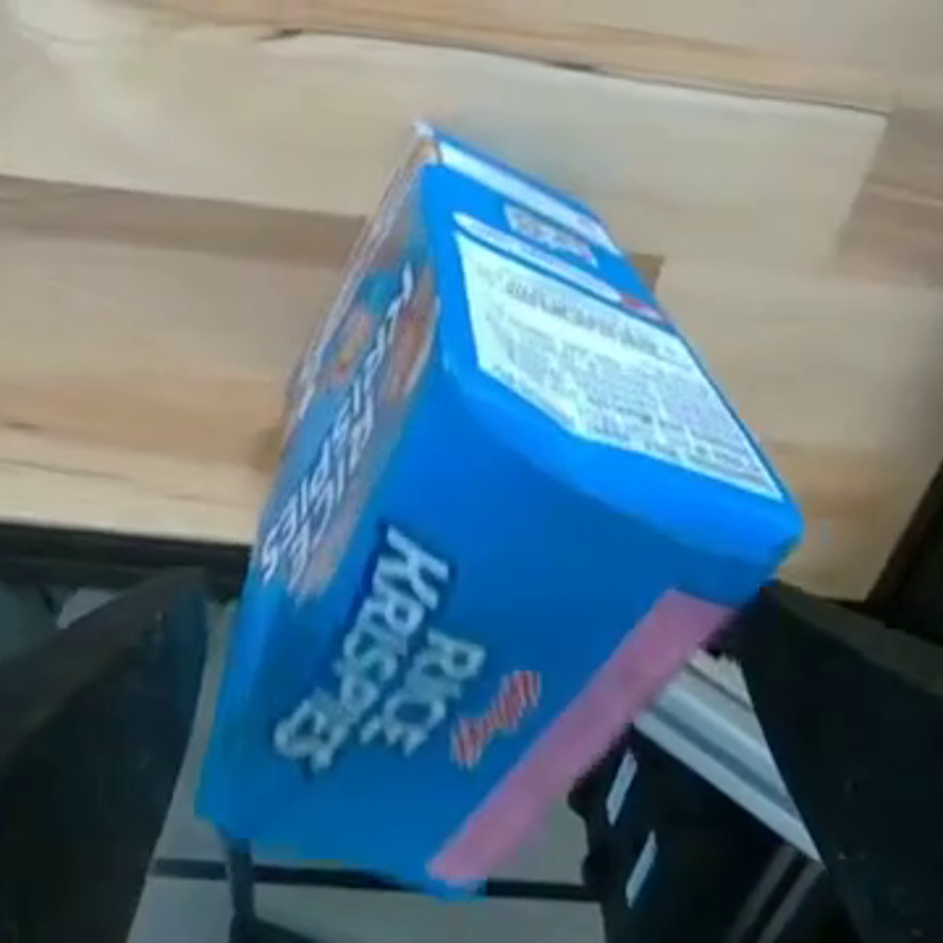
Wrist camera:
**Question:** Move the end effector until it points at the blue cereal box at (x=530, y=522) — how far in each direction, sideways and vertical (cm)?
**Answer:** Right by 0.3 cm / up by 2.3 cm

